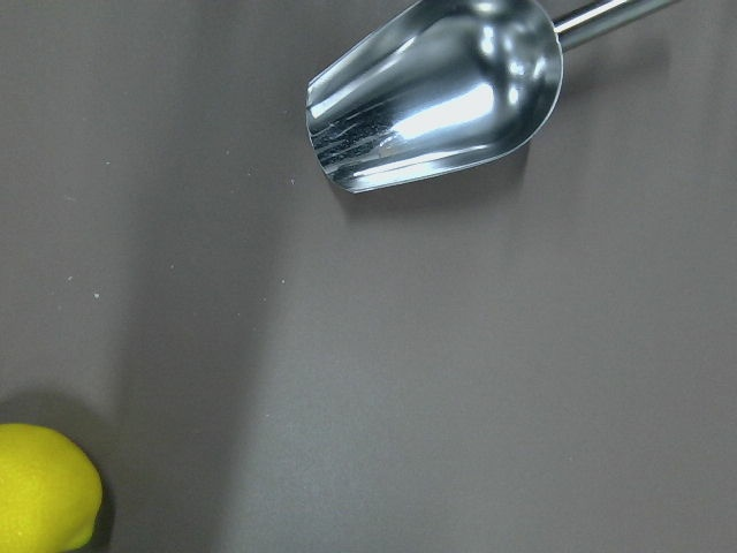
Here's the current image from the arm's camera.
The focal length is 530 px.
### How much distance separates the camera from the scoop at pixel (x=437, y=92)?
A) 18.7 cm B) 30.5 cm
B)

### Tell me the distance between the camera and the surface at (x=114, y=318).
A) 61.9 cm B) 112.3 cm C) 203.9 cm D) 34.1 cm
D)

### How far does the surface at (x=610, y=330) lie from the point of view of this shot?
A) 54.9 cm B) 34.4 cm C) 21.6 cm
B)

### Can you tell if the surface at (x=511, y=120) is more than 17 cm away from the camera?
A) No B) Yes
B)

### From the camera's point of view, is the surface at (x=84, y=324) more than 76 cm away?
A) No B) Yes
A)

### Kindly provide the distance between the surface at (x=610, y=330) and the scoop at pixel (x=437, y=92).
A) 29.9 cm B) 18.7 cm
B)

